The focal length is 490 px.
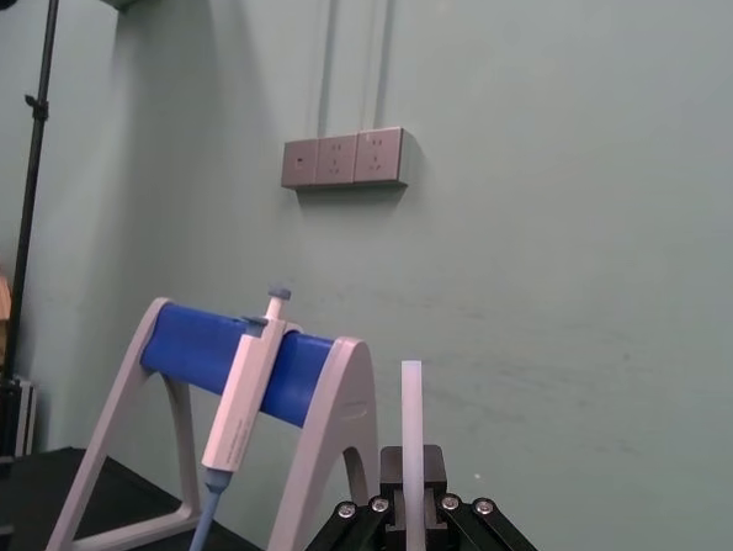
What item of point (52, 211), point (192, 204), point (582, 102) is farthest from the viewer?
point (52, 211)

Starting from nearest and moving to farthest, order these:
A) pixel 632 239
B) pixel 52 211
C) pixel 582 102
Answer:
pixel 632 239, pixel 582 102, pixel 52 211

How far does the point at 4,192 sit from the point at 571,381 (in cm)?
210.5

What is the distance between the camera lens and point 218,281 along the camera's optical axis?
3.504ft

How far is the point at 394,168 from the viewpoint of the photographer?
780 mm

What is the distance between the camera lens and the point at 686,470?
1.784 feet

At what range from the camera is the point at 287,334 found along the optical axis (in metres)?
0.401

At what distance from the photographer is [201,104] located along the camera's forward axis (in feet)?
3.810

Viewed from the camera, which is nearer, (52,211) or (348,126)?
(348,126)

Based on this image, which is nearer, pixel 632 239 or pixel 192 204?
pixel 632 239

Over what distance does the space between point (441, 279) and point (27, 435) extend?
4.801ft

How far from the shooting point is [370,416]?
1.223 feet

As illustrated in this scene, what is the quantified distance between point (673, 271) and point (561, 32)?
1.205ft

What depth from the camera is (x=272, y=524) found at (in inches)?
36.00

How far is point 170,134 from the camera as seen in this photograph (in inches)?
48.22

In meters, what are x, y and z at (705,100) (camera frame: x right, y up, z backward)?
(0.407, 0.211, -0.569)

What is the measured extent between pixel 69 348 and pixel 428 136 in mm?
1263

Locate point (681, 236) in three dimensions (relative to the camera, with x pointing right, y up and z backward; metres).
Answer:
(0.381, 0.048, -0.571)

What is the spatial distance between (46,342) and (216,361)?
4.614ft

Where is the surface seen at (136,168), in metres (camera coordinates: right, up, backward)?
(-0.613, 0.285, -1.311)

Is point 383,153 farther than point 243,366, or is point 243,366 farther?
point 383,153

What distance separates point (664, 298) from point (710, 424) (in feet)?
0.496

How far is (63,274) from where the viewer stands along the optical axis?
4.949ft
